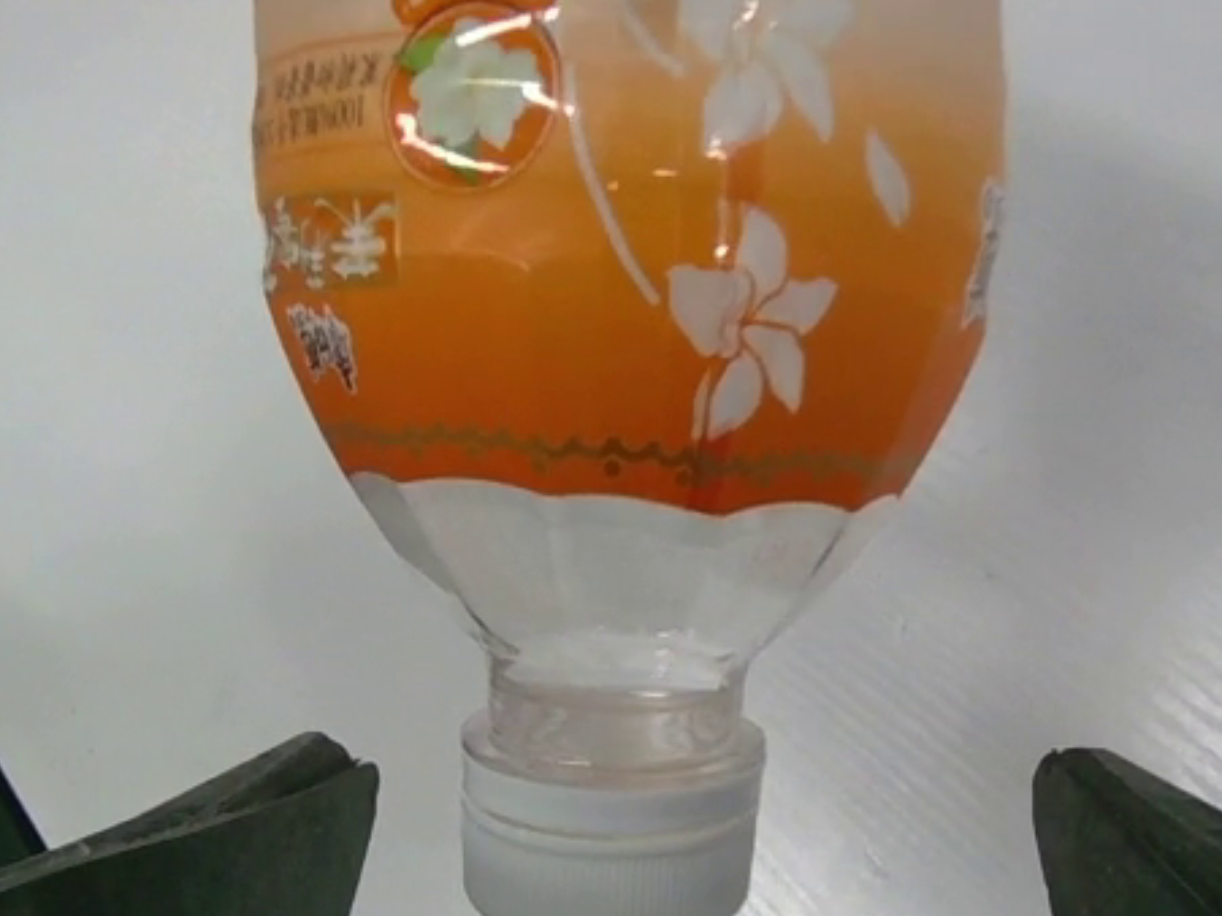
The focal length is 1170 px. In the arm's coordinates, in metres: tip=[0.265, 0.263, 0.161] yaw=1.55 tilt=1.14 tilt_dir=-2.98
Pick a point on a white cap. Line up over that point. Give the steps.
White cap: pixel (602, 863)
Spot straight below the gripper: (697, 756)
Offset right in the picture ≈ 0.007 m (as if seen from straight overhead; perspective puts the point's pixel left of the landing spot)
Offset up in the picture ≈ -0.014 m
Picture right, in the arm's axes = (cos(yaw), sin(yaw)) = (cos(1.55), sin(1.55)) = (0.021, 1.000)
Picture up, in the arm's axes = (-sin(yaw), cos(yaw)) = (-1.000, 0.021)
Move = offset right · picture right + offset up · picture up = 0.007 · (0.021, 1.000) + (-0.014) · (-1.000, 0.021) = (0.014, 0.007) m
Goal = tip + move = (0.265, 0.263) + (0.014, 0.007) = (0.279, 0.270) m
Distance to move = √(0.014² + 0.007²) = 0.016 m
Lined up already (within 0.02 m)? 0.016 < 0.02, so yes
